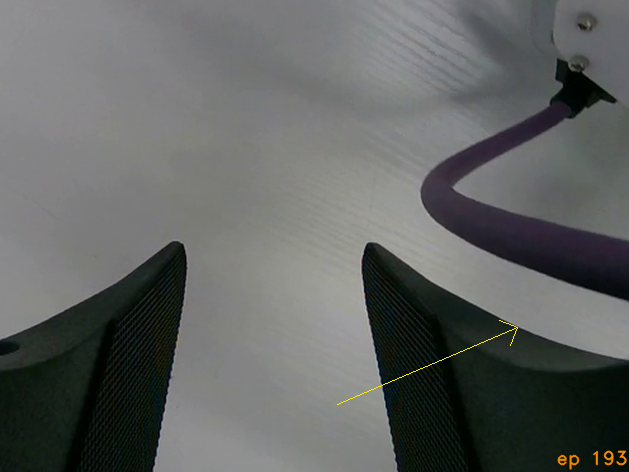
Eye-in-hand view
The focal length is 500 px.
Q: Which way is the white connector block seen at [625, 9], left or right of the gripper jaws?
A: Hmm, right.
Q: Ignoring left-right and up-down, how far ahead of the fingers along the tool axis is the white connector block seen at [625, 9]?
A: Roughly 0.048 m.
